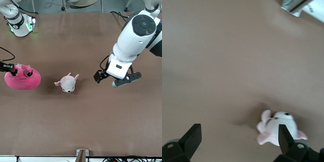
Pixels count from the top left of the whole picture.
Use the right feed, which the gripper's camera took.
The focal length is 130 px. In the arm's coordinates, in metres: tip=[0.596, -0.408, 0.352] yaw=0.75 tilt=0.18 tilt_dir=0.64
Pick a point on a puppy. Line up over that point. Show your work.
Puppy: at (273, 127)
Going straight down, the gripper lands at: (229, 89)
Offset right in the image: about 0.130 m
Offset up in the image: about -0.109 m
Image right, in the arm's axes = (cos(yaw), sin(yaw)) = (cos(0.75), sin(0.75)) = (0.732, 0.682)
Image up, in the arm's axes = (-sin(yaw), cos(yaw)) = (-0.682, 0.732)
Move = offset right * image right + offset up * image up = 0.130 * (0.732, 0.682) + (-0.109) * (-0.682, 0.732) = (0.169, 0.009) m
Goal = tip + move = (0.596, -0.408) + (0.169, 0.009) = (0.765, -0.399) m
Length of the move = sqrt(0.169^2 + 0.009^2) = 0.169 m
Lined up already (within 0.02 m)? 0.169 >= 0.02, so no
